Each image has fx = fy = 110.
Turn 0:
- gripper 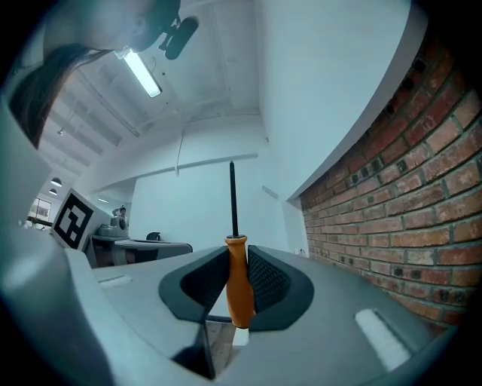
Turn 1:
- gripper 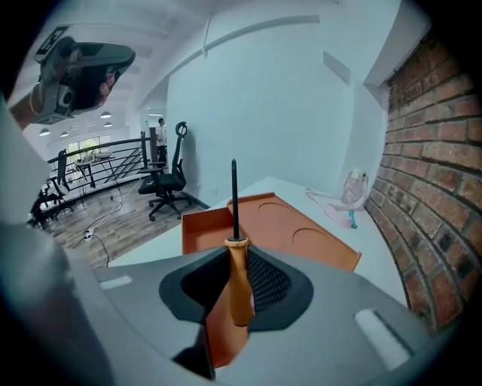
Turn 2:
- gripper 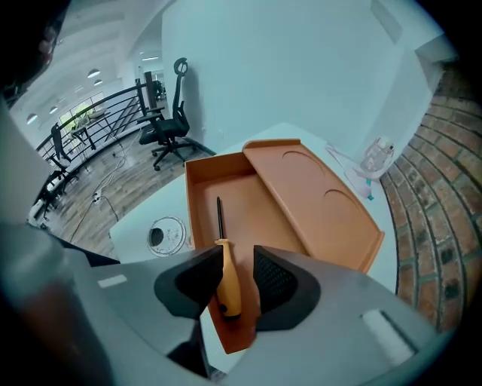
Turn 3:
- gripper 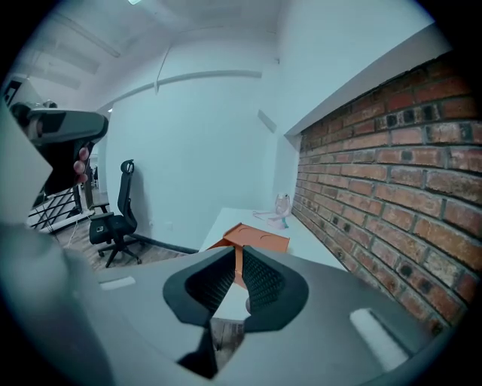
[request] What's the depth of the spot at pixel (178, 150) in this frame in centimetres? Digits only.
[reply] 105.0
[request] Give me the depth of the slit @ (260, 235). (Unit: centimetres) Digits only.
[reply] 46.9
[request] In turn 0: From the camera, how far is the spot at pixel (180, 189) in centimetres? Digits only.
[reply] 152.0
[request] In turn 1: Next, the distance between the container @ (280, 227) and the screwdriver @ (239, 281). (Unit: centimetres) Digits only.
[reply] 12.8
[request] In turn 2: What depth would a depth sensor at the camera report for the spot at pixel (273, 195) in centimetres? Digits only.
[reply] 14.2
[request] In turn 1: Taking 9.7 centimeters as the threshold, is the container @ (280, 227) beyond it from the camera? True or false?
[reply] true
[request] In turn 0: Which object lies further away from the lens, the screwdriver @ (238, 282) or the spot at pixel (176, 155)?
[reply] spot at pixel (176, 155)
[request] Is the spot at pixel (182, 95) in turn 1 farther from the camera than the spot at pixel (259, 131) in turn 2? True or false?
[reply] true
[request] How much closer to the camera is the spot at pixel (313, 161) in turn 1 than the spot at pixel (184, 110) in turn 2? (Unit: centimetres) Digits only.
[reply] 61.9
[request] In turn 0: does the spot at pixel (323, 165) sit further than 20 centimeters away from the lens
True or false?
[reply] true
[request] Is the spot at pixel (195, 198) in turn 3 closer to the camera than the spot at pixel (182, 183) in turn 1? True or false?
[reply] true
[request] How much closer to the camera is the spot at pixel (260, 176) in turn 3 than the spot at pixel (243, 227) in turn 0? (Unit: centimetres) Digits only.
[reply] 18.6
